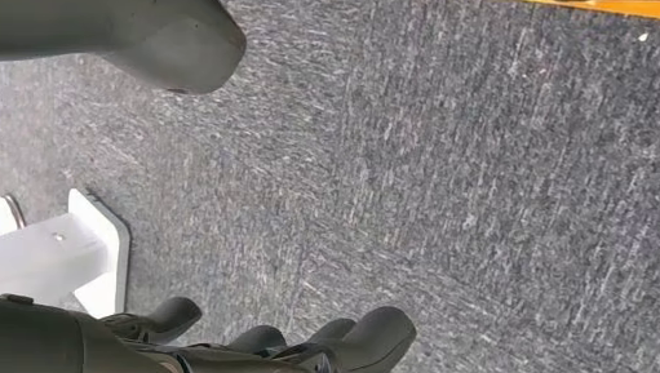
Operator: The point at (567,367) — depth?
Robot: 477 millimetres
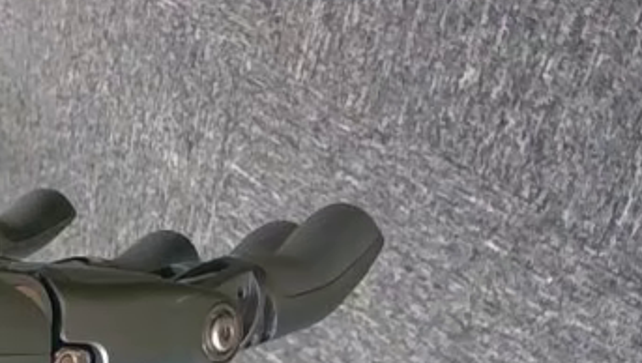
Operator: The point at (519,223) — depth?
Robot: 529 millimetres
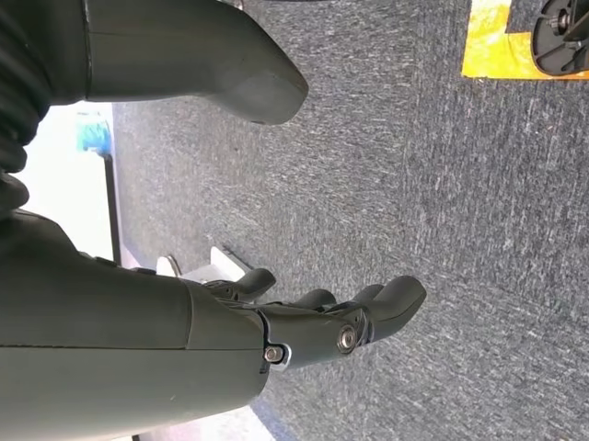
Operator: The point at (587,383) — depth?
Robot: 409 millimetres
